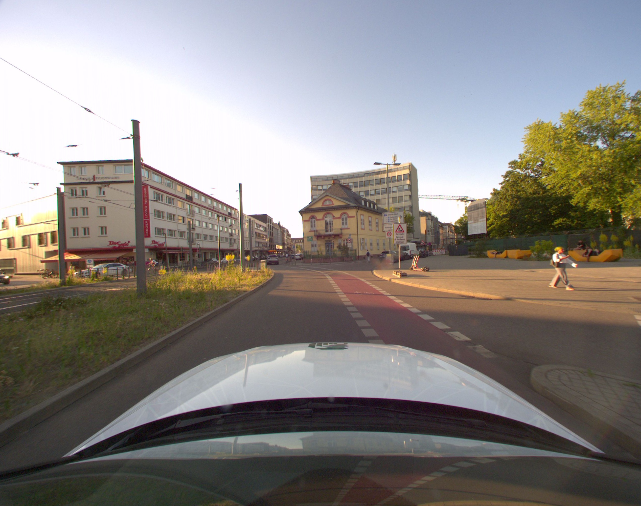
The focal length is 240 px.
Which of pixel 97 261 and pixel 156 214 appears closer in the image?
pixel 97 261

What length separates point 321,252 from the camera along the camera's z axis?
4187 centimetres

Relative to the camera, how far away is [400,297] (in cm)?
870

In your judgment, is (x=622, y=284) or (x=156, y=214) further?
(x=156, y=214)

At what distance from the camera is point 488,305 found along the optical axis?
23.0 feet

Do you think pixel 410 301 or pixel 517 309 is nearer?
pixel 517 309

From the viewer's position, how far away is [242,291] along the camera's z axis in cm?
944

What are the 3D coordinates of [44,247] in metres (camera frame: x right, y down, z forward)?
(-42.92, -0.54, 36.71)

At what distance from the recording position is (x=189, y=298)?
8247 mm

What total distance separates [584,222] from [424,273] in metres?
35.6

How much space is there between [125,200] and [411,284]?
40858 mm

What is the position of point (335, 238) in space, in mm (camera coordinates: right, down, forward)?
(1751, -2151, 41010)

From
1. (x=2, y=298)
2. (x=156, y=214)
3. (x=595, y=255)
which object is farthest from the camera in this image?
(x=156, y=214)

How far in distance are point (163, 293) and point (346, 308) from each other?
23.5 ft

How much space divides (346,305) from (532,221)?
47.2 m

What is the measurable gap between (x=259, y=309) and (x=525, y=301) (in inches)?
318

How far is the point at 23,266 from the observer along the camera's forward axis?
39.6m

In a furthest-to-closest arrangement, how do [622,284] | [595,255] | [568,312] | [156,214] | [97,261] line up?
1. [156,214]
2. [97,261]
3. [595,255]
4. [622,284]
5. [568,312]

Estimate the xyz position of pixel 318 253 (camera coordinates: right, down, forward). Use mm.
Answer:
(-1002, 285, 39361)

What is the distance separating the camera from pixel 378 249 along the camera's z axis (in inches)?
1884

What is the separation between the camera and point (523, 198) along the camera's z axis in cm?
3951

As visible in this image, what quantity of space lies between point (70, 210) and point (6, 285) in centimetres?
2992

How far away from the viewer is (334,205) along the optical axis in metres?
41.1
